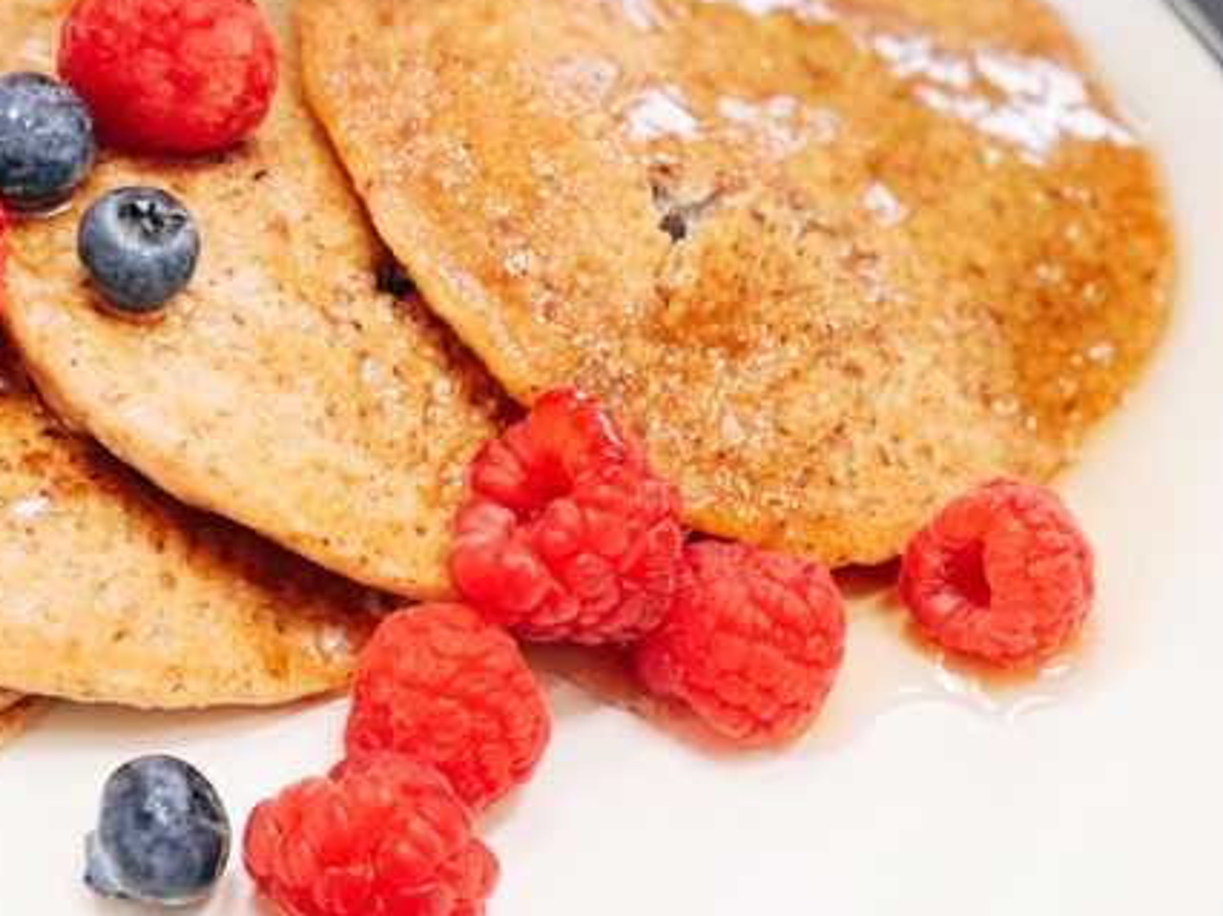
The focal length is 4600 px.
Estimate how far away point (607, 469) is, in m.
0.40
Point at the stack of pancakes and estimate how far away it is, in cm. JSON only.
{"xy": [308, 363], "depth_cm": 41.4}
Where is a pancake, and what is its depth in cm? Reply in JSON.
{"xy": [744, 188], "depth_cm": 43.0}
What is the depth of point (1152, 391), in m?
0.43
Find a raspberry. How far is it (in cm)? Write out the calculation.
Position in the image: (567, 526)
Edge pixels: (546, 391), (589, 641)
Apparent size = sqrt((589 - 546)^2 + (641 - 391)^2) = 254 px
True size ≈ 2.2 cm
Depth = focal length * true size / apparent size = 4600 * 2.2 / 254 = 39.8 cm
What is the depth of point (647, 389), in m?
0.42
